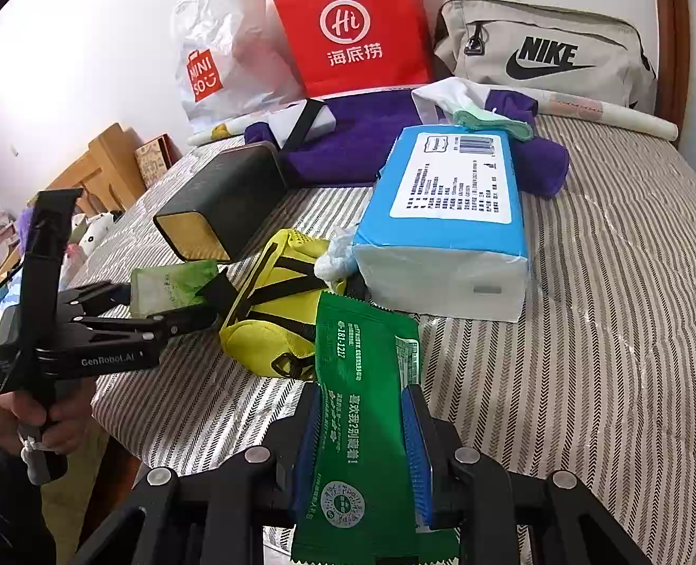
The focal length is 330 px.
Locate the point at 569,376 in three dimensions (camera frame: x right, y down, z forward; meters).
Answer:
(0.121, 0.049, 0.143)

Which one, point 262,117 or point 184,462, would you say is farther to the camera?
point 262,117

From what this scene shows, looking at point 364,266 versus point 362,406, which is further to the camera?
point 364,266

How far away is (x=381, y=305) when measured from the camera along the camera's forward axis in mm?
197

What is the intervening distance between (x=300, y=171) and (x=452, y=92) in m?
0.173

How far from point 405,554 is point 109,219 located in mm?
1458

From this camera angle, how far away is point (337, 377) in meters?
0.116

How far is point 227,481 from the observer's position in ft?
0.203

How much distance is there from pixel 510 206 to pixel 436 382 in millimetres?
103

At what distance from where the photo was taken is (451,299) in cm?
17.3

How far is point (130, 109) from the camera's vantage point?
770 millimetres

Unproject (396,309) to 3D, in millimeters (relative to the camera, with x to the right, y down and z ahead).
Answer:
(29, 16, 196)

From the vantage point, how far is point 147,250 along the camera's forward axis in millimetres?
360

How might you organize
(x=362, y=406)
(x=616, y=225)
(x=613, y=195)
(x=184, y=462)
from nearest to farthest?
(x=362, y=406), (x=184, y=462), (x=616, y=225), (x=613, y=195)

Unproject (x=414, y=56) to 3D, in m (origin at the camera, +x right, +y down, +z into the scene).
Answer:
(0.102, -0.374, 0.435)

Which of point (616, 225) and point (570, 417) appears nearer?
point (570, 417)

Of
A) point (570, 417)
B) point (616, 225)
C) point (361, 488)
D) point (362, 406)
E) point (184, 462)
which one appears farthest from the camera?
point (616, 225)

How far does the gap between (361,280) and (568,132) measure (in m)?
0.366

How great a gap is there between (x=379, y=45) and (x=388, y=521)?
0.585 m

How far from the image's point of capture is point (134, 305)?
0.209 metres

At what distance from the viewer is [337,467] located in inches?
3.48

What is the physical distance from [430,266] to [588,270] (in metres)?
0.130

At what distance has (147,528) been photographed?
4.2 cm
